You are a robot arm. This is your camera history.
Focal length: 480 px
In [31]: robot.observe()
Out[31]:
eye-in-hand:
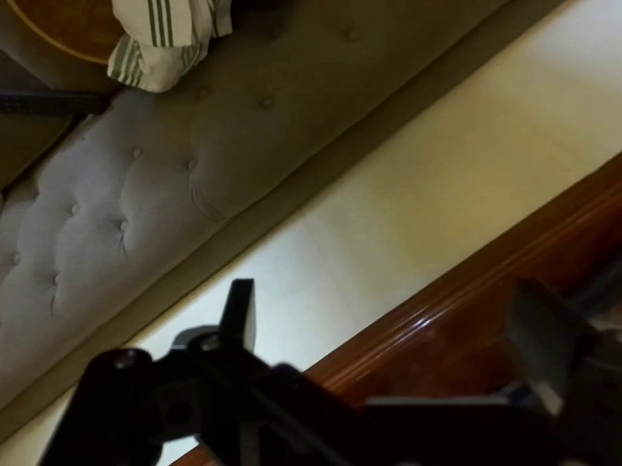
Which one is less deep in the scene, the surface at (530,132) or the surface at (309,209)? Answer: The surface at (530,132).
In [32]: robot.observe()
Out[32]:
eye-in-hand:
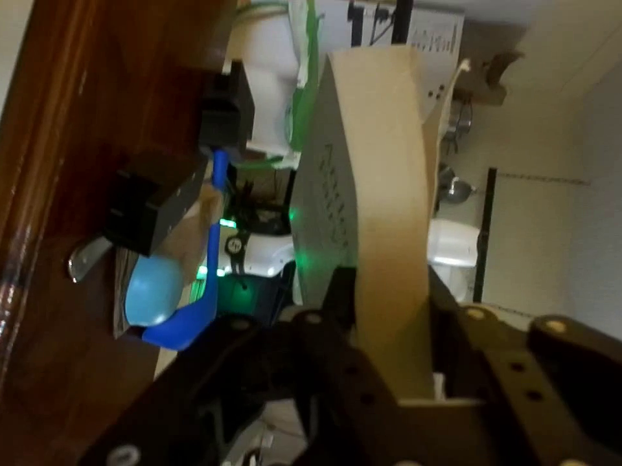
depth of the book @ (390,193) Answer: 6.1 inches.
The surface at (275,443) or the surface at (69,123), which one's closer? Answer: The surface at (69,123).
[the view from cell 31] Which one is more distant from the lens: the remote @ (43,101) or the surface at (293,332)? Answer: The remote @ (43,101).
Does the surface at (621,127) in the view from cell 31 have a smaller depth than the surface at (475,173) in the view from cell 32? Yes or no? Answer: Yes.
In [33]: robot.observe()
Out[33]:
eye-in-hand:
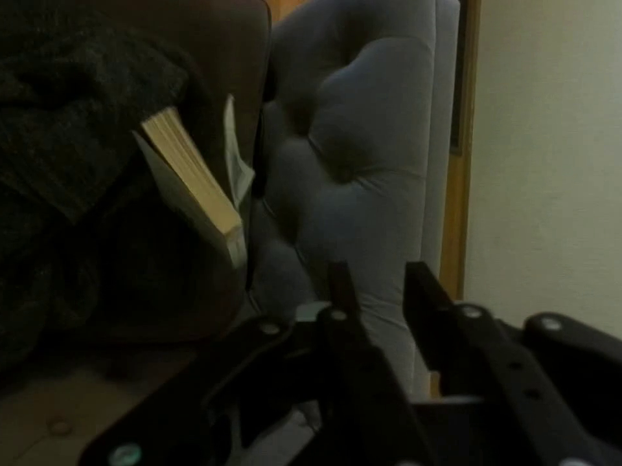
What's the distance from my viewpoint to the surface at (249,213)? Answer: 30.3 inches.
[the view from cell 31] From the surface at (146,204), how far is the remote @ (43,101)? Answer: 11.6 inches.
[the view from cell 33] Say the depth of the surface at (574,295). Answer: 48.1 inches.
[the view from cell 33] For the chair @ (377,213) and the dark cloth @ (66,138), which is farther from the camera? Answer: The chair.
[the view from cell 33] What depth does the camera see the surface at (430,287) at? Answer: 5.9 inches.
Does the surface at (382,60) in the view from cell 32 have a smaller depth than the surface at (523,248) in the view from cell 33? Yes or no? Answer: Yes.
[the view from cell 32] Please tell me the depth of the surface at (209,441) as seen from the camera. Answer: 3.8 inches.
